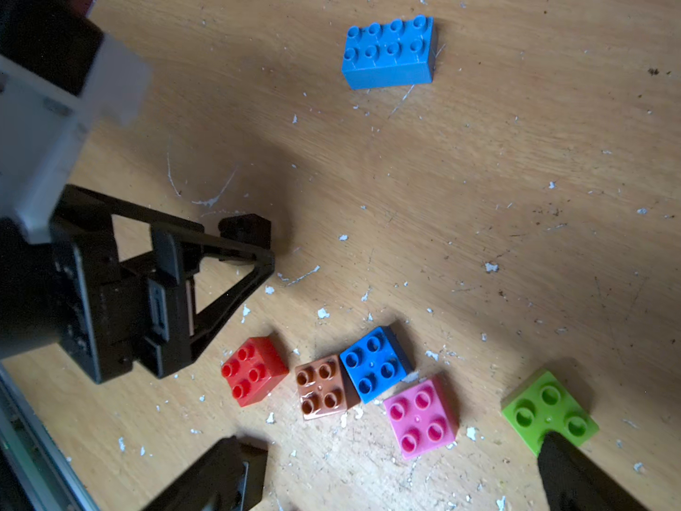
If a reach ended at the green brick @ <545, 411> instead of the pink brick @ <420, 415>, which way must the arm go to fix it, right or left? left
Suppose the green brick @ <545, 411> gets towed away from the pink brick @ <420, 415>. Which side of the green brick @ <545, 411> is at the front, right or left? right
